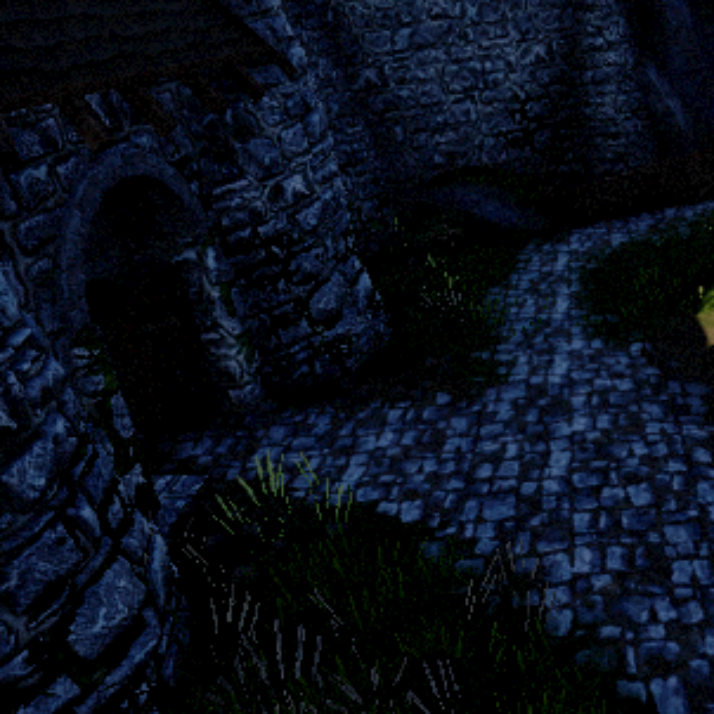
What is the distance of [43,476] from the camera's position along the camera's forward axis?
6.31 m

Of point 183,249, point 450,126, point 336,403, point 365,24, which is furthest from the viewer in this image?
point 450,126

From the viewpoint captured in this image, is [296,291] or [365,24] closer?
[296,291]

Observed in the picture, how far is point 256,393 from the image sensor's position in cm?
1222

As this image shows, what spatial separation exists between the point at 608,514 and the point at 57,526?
5.45 metres

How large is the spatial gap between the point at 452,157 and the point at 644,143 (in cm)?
553

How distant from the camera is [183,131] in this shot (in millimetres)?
10953

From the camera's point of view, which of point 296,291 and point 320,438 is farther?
point 296,291

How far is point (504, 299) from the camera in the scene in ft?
49.8

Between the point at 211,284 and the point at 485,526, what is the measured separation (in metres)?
5.36

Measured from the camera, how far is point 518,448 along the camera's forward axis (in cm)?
998

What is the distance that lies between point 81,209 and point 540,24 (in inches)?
622

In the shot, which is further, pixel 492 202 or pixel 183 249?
pixel 492 202

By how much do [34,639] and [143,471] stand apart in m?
3.15

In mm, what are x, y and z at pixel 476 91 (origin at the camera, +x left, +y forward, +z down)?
(-3364, 20296, -7323)

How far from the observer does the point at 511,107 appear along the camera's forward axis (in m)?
20.7

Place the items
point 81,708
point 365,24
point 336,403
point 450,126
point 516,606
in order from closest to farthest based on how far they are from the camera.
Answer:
point 81,708
point 516,606
point 336,403
point 365,24
point 450,126

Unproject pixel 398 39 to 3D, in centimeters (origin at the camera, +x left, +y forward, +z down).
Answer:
(-118, 1933, -818)

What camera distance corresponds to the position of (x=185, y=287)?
1148 cm

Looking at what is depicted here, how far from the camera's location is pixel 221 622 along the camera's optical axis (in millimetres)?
8373

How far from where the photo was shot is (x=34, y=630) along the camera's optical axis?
6223 mm

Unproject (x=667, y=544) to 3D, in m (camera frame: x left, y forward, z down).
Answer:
(-3.33, 7.64, 2.00)

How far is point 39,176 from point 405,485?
536 cm
